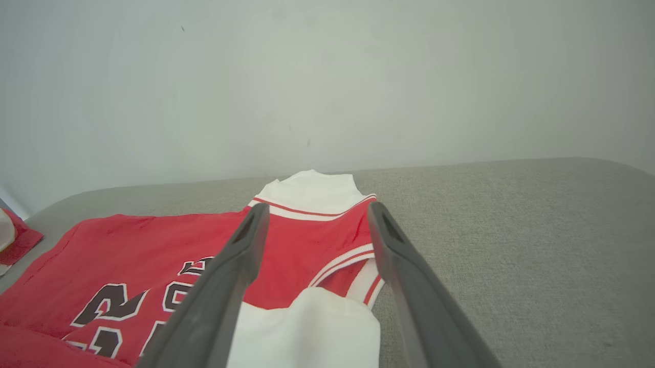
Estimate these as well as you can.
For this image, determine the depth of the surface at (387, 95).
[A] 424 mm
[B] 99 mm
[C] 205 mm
[A]
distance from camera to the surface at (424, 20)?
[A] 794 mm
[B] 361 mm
[B]
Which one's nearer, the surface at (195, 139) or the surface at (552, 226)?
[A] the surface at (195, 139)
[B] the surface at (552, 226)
[B]
